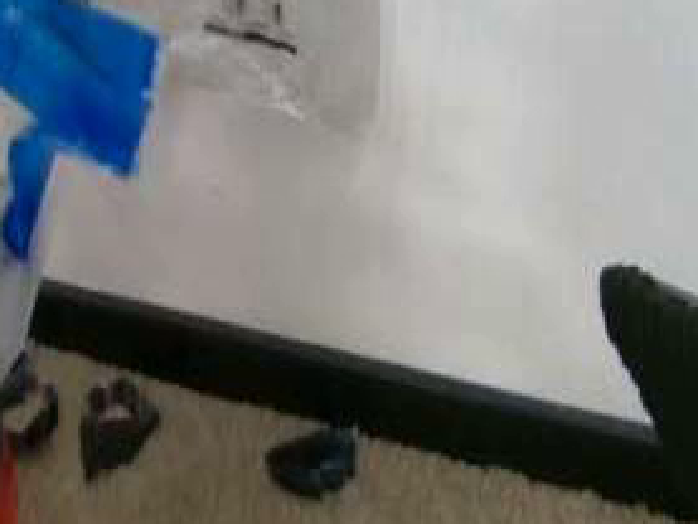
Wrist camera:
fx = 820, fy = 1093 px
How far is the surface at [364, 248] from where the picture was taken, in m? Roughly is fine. About 0.54 m
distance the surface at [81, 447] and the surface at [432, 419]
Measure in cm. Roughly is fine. About 25 cm
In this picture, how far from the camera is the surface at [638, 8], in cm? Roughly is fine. About 44 cm
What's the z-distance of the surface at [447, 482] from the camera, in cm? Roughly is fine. About 58 cm
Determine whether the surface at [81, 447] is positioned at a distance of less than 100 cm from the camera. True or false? True
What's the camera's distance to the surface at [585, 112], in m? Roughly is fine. About 0.47 m
